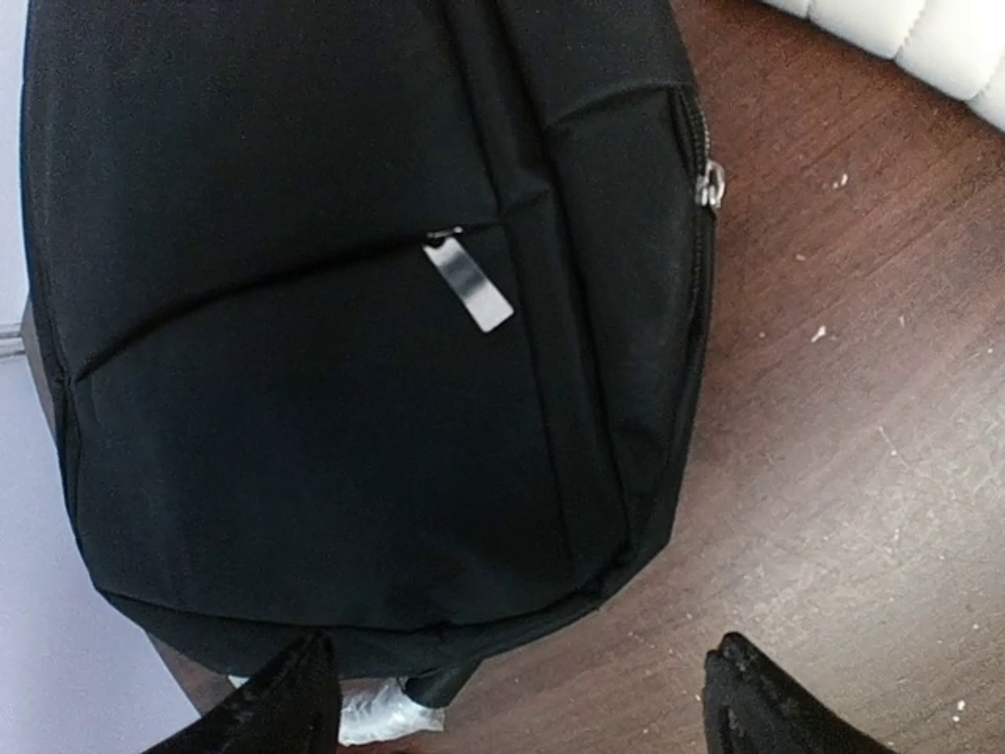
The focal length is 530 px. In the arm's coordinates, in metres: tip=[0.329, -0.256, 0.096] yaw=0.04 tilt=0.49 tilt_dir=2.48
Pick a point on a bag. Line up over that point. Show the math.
Bag: pixel (371, 258)
Where the gripper would land: (572, 593)
Gap right in the picture ≈ -0.052 m
Gap up in the picture ≈ 0.082 m
Picture right, in the arm's axes = (cos(yaw), sin(yaw)) = (cos(0.04), sin(0.04)) = (0.999, 0.040)
Picture up, in the arm's axes = (-sin(yaw), cos(yaw)) = (-0.040, 0.999)
Move = gap right × picture right + gap up × picture up = -0.052 × (0.999, 0.040) + 0.082 × (-0.040, 0.999) = (-0.055, 0.080) m
New position = tip + move = (0.329, -0.256) + (-0.055, 0.080) = (0.274, -0.176) m
Length of the move = √((-0.055)² + 0.080²) = 0.097 m
Already lined up (within 0.02 m)? 0.097 ≥ 0.02, so no
